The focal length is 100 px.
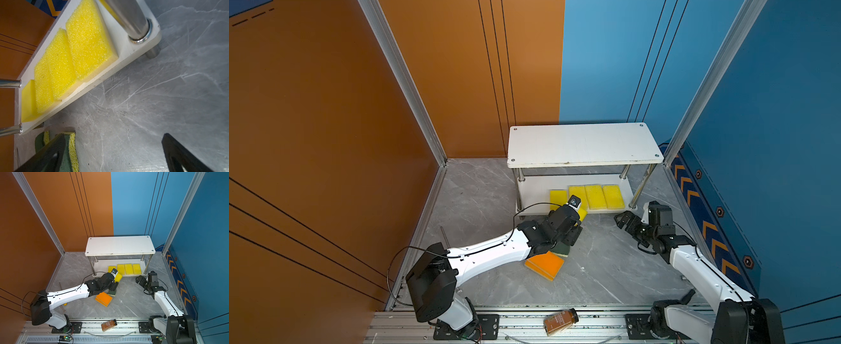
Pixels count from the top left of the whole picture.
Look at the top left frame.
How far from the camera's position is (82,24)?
147mm

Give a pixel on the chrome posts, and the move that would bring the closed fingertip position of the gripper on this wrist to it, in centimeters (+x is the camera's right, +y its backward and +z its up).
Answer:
(135,22), offset (2.1, 0.6, 10.4)

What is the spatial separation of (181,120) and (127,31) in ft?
0.451

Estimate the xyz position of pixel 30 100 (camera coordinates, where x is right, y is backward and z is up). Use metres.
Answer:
(-0.201, -0.233, -0.033)

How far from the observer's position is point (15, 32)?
0.431 metres

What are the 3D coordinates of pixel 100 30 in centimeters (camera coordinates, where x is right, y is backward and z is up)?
(-1.9, -12.6, 6.8)

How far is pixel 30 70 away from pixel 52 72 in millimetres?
217

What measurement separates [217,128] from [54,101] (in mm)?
257

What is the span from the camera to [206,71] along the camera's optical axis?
12.9 cm

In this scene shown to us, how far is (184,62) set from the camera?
0.143 metres

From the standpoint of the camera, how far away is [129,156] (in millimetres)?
181

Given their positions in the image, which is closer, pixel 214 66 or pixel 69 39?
pixel 214 66

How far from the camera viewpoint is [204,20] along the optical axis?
133mm

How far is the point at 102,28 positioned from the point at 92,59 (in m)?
0.041

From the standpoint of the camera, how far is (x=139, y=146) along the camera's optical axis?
173 millimetres

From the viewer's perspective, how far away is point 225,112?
11.7 cm

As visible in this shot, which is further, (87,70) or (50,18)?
(50,18)

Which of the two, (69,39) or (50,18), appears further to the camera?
(50,18)
